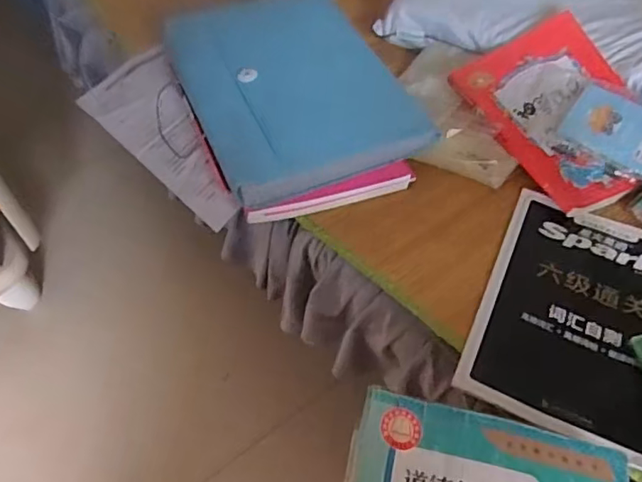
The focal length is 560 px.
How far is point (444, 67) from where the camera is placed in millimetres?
736

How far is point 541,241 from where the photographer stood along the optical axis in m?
0.573

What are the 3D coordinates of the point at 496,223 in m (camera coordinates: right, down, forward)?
(0.183, -0.019, 0.583)

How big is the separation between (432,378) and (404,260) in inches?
4.62

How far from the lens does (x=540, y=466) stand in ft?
1.288

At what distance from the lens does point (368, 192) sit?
0.621 m

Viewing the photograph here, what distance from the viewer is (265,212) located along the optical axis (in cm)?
60.0

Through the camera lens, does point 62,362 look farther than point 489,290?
Yes

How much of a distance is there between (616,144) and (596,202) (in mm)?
78

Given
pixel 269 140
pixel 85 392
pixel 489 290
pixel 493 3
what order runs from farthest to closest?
1. pixel 85 392
2. pixel 493 3
3. pixel 269 140
4. pixel 489 290

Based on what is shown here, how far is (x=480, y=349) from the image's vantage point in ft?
1.616

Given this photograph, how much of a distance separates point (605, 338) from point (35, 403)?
37.45 inches

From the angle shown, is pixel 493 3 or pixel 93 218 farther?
pixel 93 218

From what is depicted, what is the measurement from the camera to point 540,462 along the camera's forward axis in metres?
0.395

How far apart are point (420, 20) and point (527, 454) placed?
0.564 metres

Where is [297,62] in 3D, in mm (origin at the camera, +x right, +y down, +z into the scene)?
(-28, -217, 676)

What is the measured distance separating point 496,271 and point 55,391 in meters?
0.857

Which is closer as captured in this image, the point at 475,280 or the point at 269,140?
the point at 475,280

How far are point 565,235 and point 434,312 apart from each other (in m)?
0.177

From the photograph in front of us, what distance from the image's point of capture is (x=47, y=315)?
1.071 m

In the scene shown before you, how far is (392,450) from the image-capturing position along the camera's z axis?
0.395m

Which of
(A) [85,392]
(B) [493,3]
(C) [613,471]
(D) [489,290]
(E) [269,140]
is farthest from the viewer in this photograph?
(A) [85,392]

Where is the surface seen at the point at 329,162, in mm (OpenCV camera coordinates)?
(10, -88, 622)
